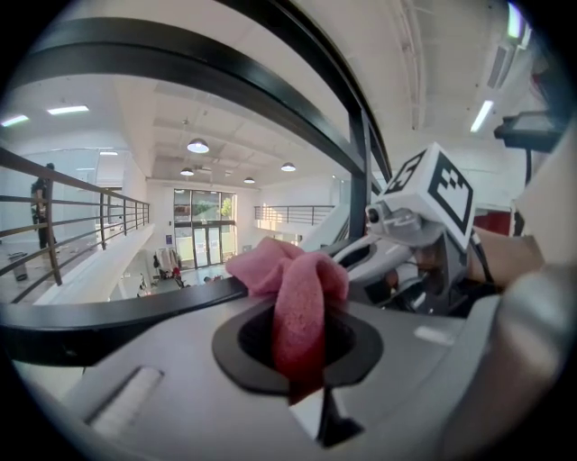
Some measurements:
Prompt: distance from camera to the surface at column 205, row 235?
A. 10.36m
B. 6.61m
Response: B.

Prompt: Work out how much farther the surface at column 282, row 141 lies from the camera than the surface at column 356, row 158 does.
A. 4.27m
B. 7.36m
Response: A.

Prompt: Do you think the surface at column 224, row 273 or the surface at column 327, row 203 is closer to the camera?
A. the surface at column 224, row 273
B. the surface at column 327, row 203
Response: B.

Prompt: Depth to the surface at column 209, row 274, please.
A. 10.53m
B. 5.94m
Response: B.

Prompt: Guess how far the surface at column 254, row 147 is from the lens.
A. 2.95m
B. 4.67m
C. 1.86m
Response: B.

